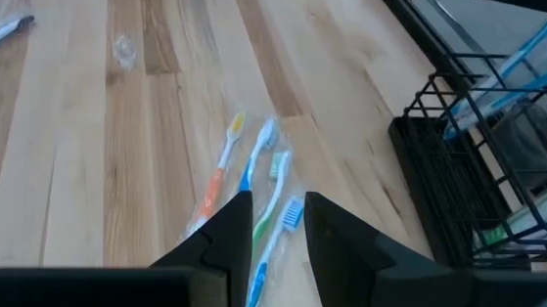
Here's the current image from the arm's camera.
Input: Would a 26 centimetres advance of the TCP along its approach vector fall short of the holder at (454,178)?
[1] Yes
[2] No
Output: [2]
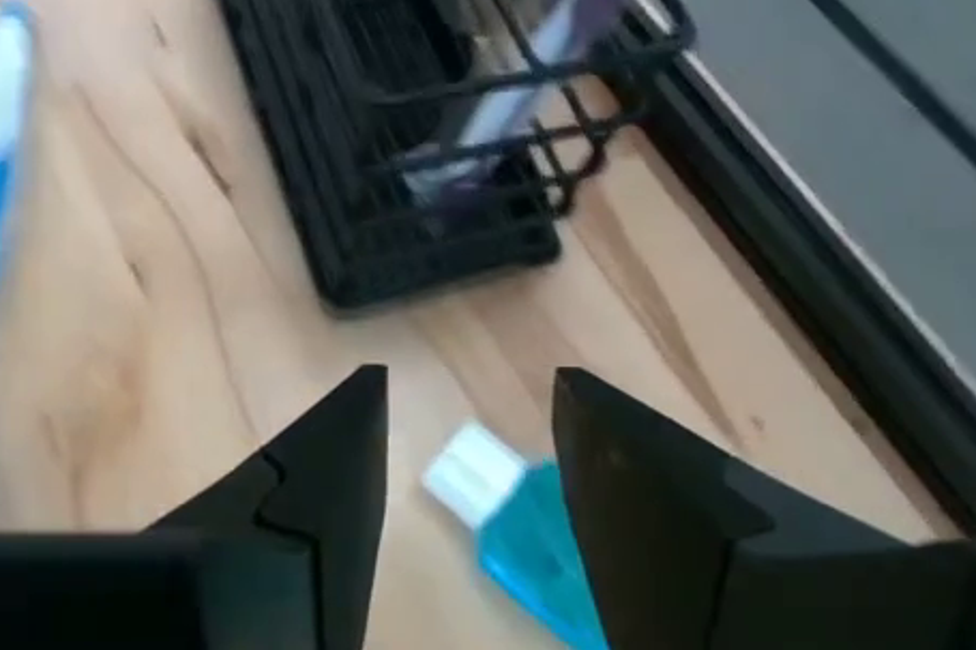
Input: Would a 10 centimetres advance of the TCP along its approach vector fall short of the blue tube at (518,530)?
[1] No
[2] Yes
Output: [1]
